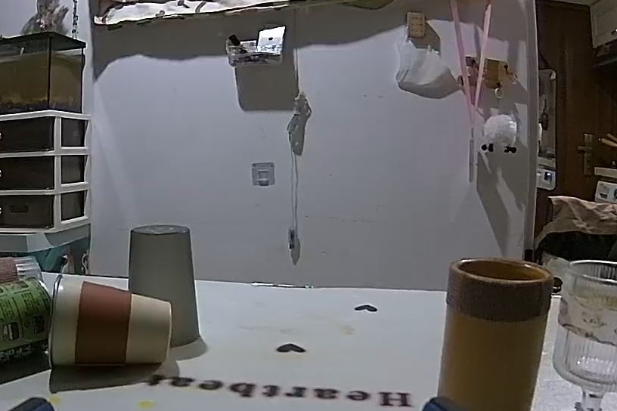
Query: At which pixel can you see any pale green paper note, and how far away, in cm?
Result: No pale green paper note in this image
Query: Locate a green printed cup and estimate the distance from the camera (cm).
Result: (x=1, y=325), 45.8 cm
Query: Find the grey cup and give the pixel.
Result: (x=165, y=283)
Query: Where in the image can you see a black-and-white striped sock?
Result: Not in view
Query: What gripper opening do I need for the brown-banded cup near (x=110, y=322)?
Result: 7.2 cm
